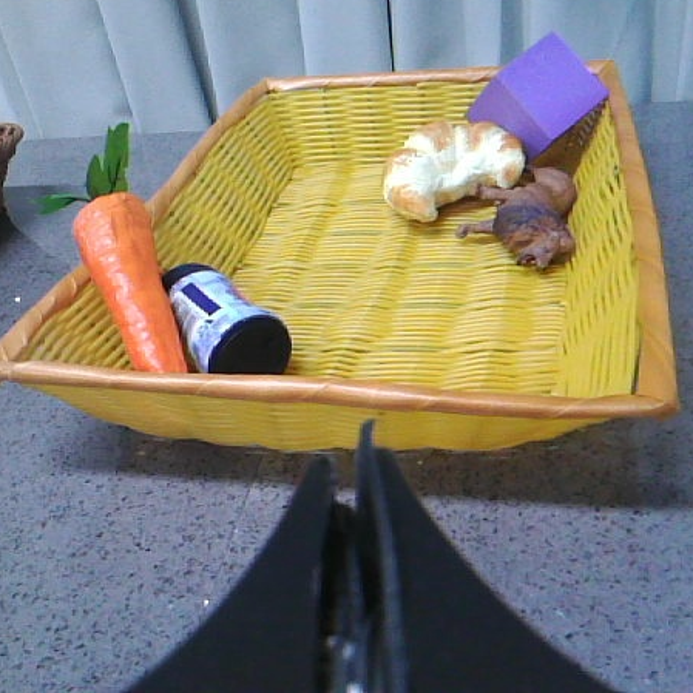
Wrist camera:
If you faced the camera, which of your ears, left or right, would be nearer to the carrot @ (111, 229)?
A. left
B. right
B.
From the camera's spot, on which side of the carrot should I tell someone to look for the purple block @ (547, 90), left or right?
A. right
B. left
A.
